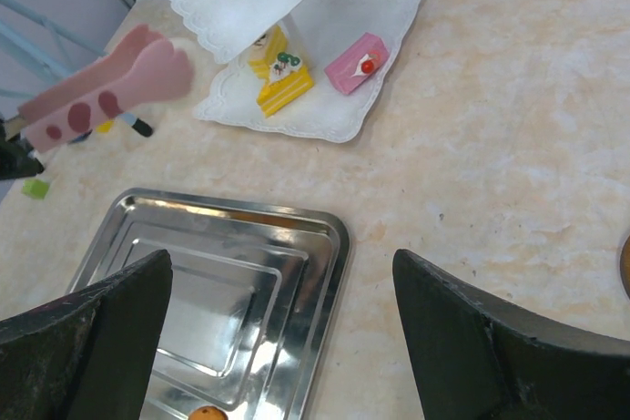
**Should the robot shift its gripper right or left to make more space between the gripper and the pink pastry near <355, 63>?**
left

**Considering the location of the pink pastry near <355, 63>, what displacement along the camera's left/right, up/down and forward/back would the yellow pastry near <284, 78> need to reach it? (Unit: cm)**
right: 7.8 cm, up: 0.6 cm, back: 3.6 cm

